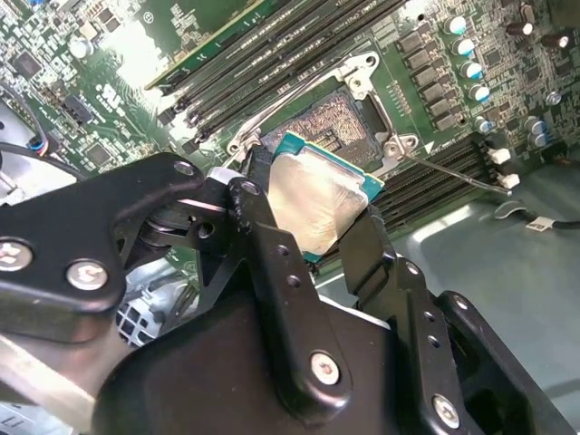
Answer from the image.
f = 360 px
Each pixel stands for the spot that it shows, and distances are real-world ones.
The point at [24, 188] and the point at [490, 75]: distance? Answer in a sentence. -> The distance separating the point at [24, 188] and the point at [490, 75] is roughly 31.2cm.
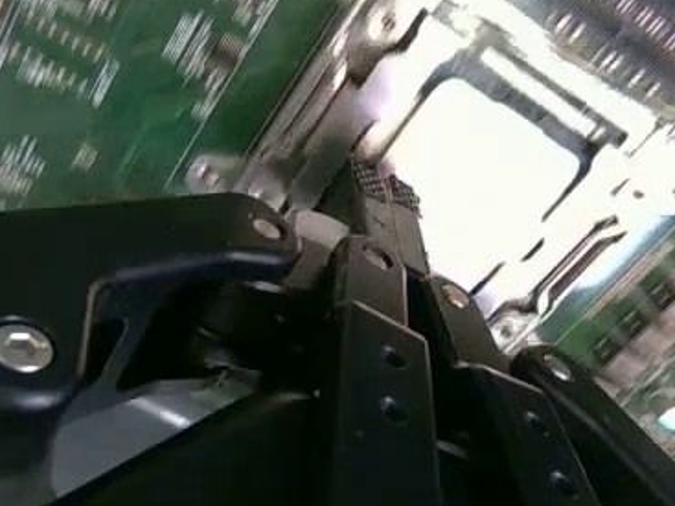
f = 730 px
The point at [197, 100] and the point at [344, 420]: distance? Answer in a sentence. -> The distance separating the point at [197, 100] and the point at [344, 420] is roughly 9.9cm.
